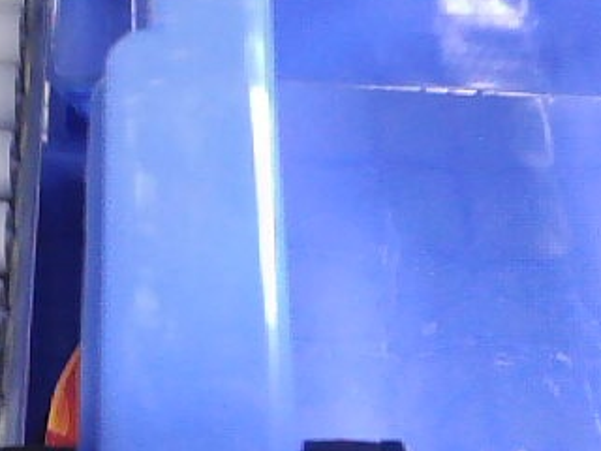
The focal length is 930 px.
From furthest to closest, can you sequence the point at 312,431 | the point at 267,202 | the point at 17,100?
1. the point at 17,100
2. the point at 312,431
3. the point at 267,202

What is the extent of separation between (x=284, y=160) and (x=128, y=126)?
0.699 feet

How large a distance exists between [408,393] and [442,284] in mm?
39

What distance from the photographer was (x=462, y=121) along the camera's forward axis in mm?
330

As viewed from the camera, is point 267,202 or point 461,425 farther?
point 461,425

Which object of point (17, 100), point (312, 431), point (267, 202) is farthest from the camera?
point (17, 100)

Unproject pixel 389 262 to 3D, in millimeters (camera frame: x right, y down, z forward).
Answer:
(28, 12, 305)

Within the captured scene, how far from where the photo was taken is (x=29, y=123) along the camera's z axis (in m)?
0.40

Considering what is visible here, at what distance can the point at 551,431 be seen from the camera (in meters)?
0.29

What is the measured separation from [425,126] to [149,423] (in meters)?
0.25

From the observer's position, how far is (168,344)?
8.8 cm

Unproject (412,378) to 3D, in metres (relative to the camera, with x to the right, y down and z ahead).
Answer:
(0.033, 0.047, 0.291)

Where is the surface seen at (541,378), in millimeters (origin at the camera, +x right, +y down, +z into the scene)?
(73, 47, 300)

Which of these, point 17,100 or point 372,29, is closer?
point 372,29

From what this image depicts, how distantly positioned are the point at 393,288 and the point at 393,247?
0.046 ft

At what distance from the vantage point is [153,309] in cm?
8.9

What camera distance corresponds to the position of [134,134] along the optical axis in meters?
0.10

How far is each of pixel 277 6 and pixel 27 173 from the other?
0.501 ft

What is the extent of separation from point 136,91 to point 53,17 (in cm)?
30.0

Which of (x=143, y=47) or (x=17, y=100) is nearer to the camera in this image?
(x=143, y=47)

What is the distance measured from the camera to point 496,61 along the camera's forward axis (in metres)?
0.32

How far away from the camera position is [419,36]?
0.31 metres

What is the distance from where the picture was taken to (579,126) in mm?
340
